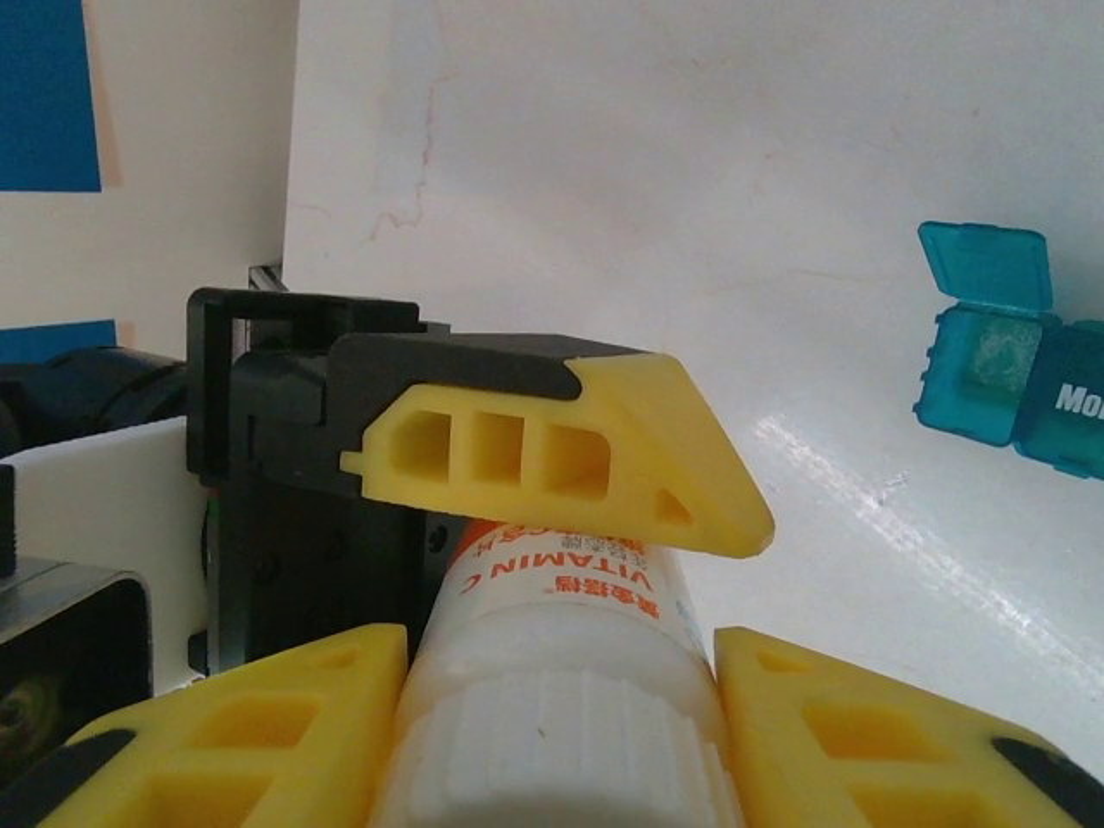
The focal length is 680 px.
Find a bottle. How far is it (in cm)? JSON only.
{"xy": [561, 702], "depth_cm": 6.5}
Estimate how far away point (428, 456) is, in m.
0.108
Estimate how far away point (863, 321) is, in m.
0.239
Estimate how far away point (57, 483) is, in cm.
10.5
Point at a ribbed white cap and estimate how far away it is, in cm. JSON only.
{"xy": [542, 749], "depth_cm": 6.1}
